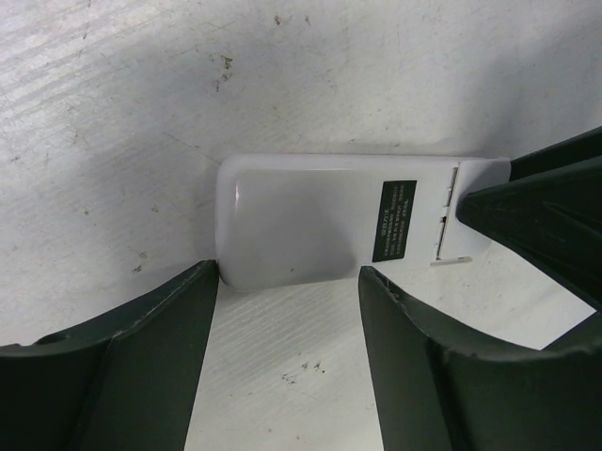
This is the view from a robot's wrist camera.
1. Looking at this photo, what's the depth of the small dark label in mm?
155 mm.
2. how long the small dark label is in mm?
35 mm.
